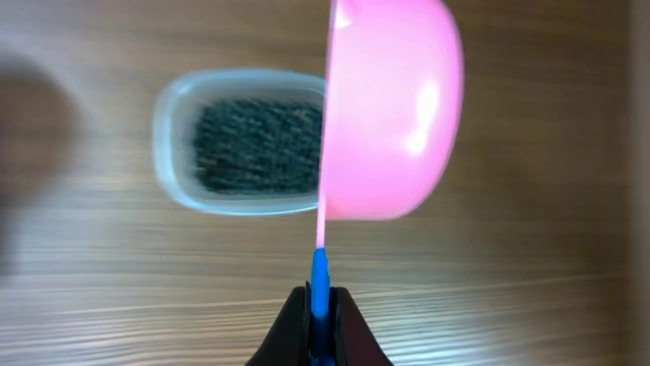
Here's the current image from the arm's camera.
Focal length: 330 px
Tell me which of pixel [35, 96] and pixel [429, 323] is more distant from the lens.

pixel [429, 323]

Quick one: how much further out is pixel [534, 218] than pixel [137, 123]? No need to be exact.

8 cm

Depth reading at pixel [306, 176]? No need to be exact.

32 cm

Not the pixel distance, the real one: how far is pixel [69, 121] from pixel [534, 218]? No need to be exact.

52 cm

In this picture, how far from the camera is pixel [69, 121]? No need to be exact.

31 cm

